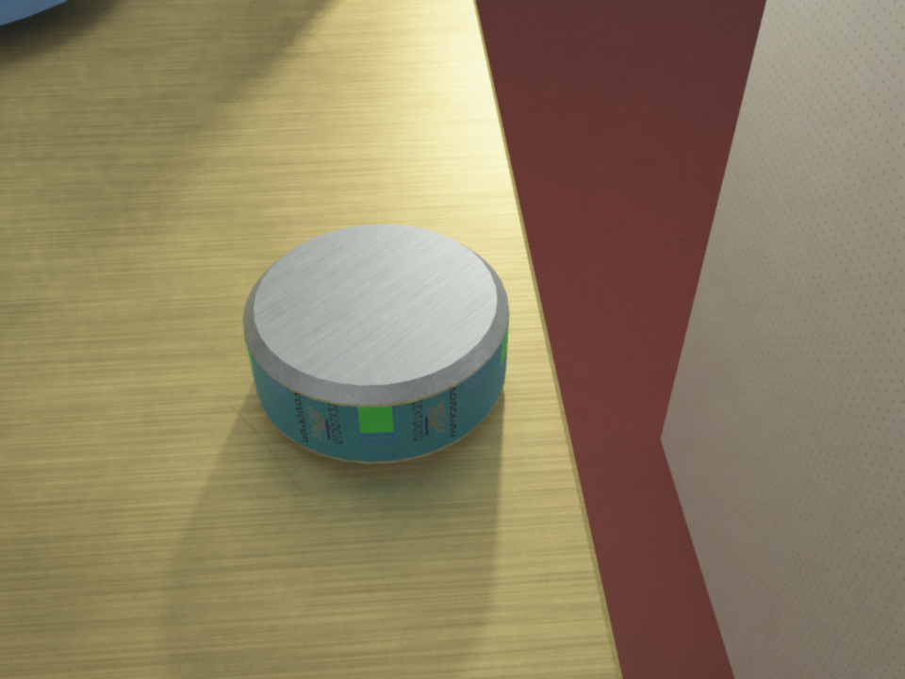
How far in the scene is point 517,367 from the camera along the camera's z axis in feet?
1.031

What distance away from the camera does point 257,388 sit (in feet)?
0.947

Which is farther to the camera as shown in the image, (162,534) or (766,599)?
(766,599)

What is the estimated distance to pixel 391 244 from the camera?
12.10 inches

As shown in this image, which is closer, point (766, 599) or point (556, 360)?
point (766, 599)

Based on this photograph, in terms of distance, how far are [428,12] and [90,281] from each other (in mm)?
268

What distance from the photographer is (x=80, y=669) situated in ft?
0.773

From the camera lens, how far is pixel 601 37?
230.9 centimetres

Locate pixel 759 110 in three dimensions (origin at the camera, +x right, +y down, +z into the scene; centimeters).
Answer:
(31.3, -23.3, 92.3)

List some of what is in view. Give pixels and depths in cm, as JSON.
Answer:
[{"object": "can", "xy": [378, 342], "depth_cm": 27.3}]

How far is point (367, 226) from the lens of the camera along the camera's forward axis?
12.38 inches

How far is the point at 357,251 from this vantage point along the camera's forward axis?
0.305 m

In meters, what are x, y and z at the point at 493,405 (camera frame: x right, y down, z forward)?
(0.013, 0.022, 0.294)

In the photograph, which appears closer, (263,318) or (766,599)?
(263,318)

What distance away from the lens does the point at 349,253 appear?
0.304 metres

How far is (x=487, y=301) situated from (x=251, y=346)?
7.5 cm

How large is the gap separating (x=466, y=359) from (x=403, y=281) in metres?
0.040

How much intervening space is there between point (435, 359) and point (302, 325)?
4.4 centimetres
